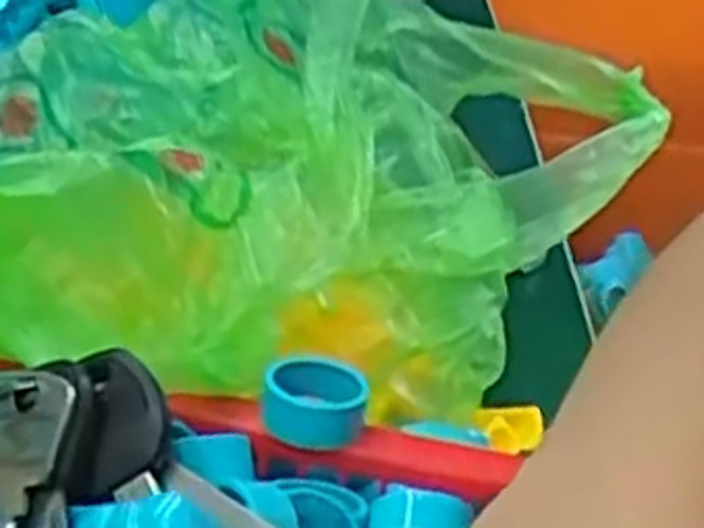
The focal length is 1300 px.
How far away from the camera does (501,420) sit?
412 millimetres

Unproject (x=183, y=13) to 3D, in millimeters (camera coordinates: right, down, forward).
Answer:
(-56, -82, 434)

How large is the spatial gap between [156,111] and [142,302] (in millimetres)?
112

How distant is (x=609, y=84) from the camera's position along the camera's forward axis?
49.8 centimetres

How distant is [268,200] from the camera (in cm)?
32.6

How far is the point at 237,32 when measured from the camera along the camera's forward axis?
0.43m

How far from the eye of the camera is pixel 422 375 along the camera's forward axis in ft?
1.24

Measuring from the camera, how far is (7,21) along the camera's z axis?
45.0 centimetres

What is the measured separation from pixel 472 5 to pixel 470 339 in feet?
1.47

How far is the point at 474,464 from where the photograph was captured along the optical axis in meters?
0.31

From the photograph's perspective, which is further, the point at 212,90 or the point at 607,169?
the point at 607,169

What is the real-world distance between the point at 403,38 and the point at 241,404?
202 millimetres

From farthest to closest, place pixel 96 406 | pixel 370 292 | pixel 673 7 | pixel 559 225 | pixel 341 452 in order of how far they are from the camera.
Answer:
1. pixel 673 7
2. pixel 559 225
3. pixel 370 292
4. pixel 341 452
5. pixel 96 406

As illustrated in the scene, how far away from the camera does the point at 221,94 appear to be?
41.3 cm

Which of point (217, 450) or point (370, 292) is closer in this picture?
point (217, 450)

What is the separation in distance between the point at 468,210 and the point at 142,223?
0.460 ft

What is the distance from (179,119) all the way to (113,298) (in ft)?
0.37

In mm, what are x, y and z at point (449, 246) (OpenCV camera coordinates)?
(30, -5, 404)

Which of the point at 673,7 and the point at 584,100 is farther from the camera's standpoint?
the point at 673,7

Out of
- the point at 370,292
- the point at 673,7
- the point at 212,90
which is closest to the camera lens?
the point at 370,292

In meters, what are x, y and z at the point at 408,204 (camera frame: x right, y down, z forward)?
(0.017, -0.018, 0.410)

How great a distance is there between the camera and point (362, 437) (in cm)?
30.3

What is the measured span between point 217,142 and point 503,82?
0.14 m
